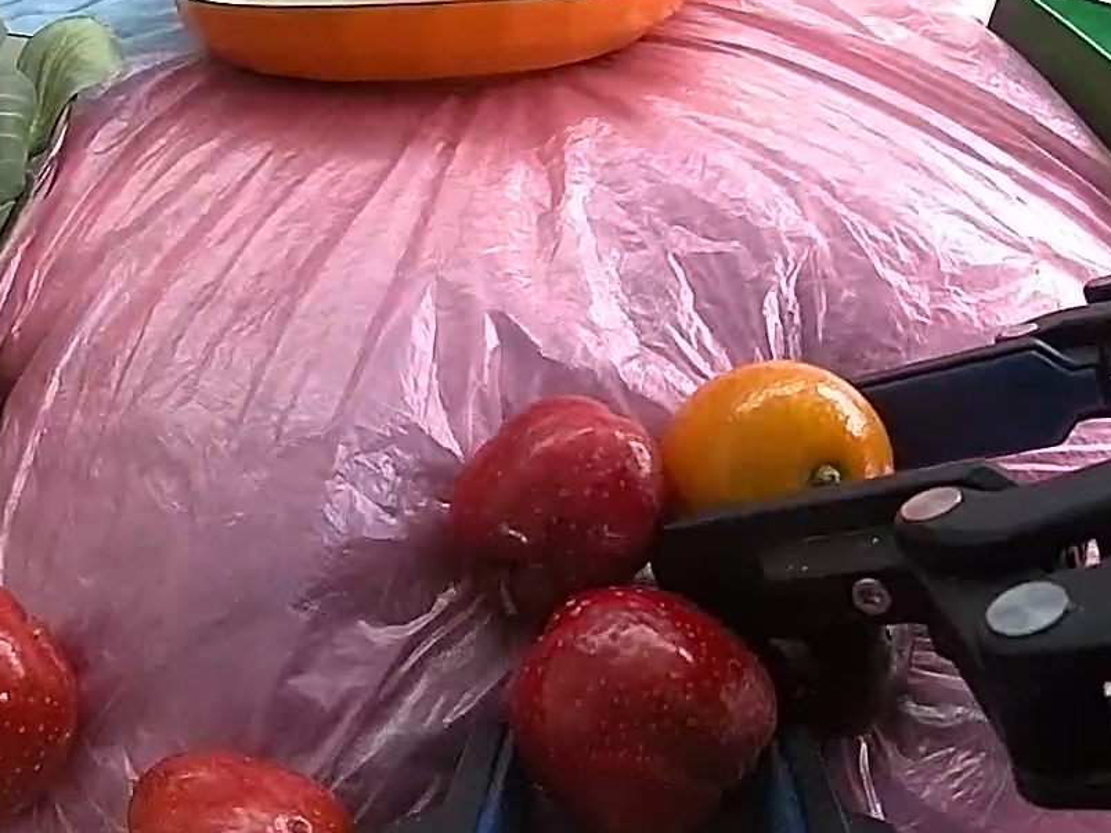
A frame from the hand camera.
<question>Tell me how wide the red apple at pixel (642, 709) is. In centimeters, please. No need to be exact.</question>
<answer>3</answer>
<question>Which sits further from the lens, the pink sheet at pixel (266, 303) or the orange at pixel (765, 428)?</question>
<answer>pink sheet</answer>
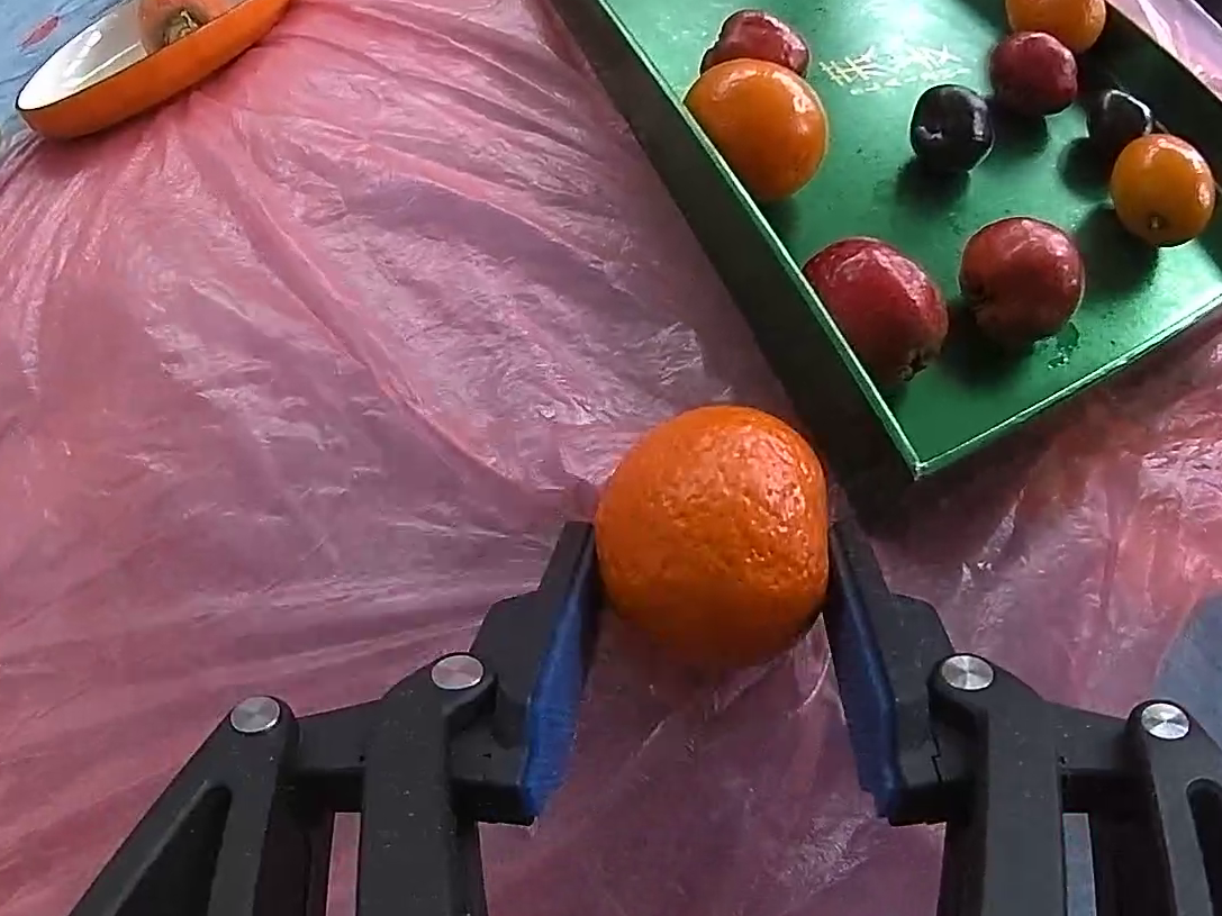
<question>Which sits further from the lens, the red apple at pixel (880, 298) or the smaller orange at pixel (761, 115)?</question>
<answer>smaller orange</answer>
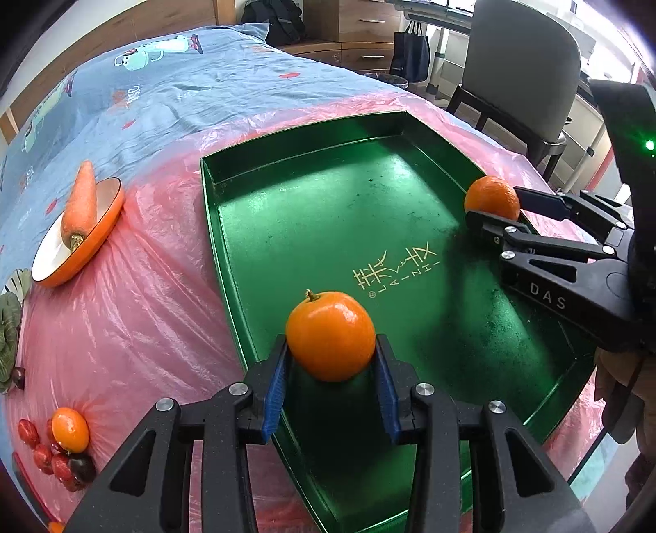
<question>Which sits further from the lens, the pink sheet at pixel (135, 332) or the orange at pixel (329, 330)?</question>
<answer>pink sheet</answer>
